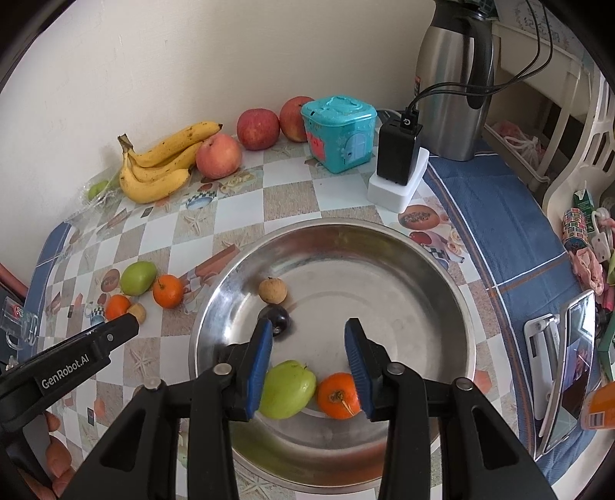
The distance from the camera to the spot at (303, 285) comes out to 8.9 in.
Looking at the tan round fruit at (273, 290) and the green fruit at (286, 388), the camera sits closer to the green fruit.
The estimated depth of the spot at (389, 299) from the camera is 8.1 in.
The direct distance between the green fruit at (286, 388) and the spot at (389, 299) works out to 4.7 in.
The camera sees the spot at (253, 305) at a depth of 8.7 in.
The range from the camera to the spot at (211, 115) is 14.3 in.
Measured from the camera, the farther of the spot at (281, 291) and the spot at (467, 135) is the spot at (467, 135).
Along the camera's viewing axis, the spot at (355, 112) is 9.1 in out.
